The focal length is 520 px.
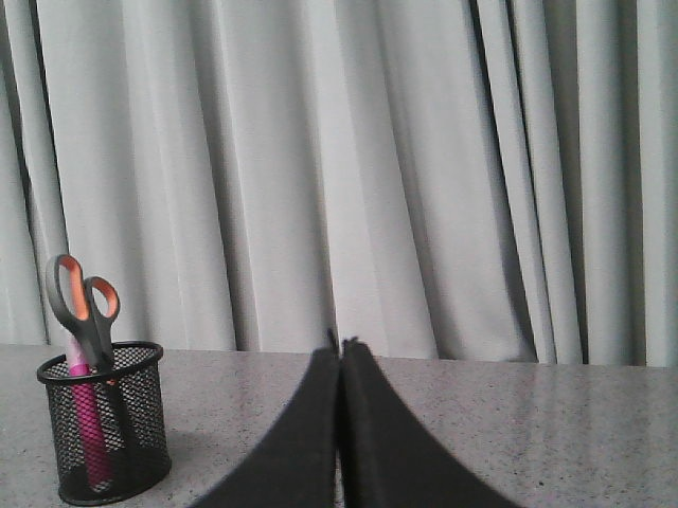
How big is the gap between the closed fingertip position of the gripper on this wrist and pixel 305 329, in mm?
604

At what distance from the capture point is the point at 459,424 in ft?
1.489

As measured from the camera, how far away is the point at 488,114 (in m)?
0.606

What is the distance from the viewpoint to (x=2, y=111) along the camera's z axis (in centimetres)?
82.2

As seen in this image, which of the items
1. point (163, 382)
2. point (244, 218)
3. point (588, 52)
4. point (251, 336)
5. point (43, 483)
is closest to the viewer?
point (43, 483)

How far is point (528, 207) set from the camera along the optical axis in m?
0.584

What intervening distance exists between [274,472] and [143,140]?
80.1cm

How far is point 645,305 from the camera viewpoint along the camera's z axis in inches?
22.33

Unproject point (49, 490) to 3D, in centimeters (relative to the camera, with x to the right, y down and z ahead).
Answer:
(-22.6, 19.1, 40.2)

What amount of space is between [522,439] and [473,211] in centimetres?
30.3

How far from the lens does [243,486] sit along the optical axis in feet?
0.212

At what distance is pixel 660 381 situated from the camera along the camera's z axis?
0.511 meters

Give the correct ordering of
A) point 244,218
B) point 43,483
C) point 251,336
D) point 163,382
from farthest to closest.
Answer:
1. point 251,336
2. point 244,218
3. point 163,382
4. point 43,483

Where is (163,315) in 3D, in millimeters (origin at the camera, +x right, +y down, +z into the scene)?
(-279, 114, 812)

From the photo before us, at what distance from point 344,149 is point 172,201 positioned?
25.9 centimetres

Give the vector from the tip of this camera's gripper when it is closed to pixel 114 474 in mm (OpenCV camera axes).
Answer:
(-171, 141, 273)

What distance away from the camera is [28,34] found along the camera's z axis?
0.783 metres

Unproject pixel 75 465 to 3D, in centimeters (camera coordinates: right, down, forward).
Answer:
(-20.1, 16.7, 39.3)

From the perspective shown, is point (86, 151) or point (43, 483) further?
point (86, 151)

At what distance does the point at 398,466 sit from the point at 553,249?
1.842ft

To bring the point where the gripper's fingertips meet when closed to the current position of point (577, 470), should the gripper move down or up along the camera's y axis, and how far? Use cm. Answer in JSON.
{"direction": "down", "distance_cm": 12.9}

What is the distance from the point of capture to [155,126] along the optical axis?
28.37 inches

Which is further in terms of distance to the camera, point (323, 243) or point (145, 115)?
point (145, 115)

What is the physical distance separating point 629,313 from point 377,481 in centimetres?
60.8

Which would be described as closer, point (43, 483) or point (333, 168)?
point (43, 483)

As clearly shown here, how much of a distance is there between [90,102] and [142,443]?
55.6 cm

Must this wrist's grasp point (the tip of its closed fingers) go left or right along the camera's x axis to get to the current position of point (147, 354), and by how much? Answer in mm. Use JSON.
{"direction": "left", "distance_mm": 166}
